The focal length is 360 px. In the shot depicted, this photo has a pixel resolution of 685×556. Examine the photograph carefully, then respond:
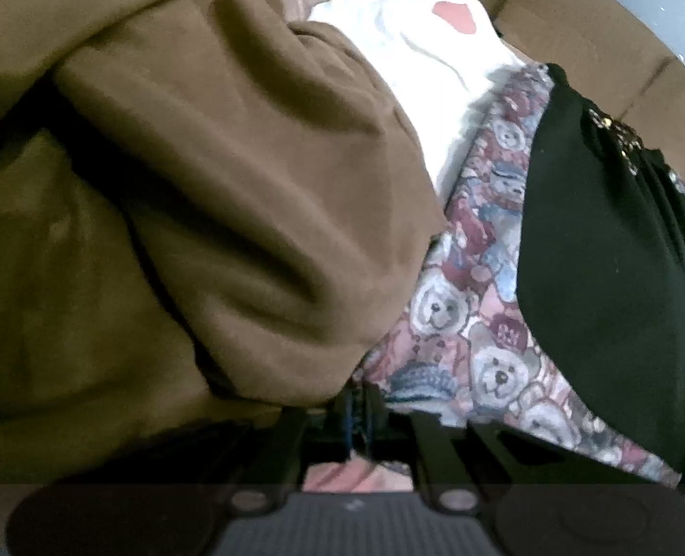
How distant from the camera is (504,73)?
0.338 meters

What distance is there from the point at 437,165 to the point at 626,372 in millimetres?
219

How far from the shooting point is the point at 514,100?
30.9 centimetres

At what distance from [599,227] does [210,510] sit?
0.354 metres

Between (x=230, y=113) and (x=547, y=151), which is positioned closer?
(x=230, y=113)

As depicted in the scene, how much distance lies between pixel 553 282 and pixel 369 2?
0.351 meters

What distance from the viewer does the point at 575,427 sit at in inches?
6.59

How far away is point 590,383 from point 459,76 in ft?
1.021

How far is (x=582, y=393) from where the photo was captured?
0.587ft

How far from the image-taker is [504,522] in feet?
0.141

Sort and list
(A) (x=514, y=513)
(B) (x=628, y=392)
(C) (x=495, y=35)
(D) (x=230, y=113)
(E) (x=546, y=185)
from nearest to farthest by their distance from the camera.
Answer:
(A) (x=514, y=513) → (D) (x=230, y=113) → (B) (x=628, y=392) → (E) (x=546, y=185) → (C) (x=495, y=35)

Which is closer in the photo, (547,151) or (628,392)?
(628,392)

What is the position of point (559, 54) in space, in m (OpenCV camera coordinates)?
(0.389, -0.420, 0.456)

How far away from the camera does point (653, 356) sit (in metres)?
0.213

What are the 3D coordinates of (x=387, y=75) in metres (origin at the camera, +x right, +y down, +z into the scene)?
(0.039, -0.190, 0.287)

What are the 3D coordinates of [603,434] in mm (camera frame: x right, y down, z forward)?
(173, 102, 168)

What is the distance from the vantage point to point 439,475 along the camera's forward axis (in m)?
0.061

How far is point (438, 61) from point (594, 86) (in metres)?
0.408

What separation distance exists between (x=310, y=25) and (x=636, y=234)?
0.376 metres

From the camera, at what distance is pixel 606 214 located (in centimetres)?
28.1

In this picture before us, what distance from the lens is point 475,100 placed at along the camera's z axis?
302 millimetres

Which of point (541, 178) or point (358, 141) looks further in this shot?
point (541, 178)

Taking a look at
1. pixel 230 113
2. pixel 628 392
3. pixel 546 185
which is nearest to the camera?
pixel 230 113
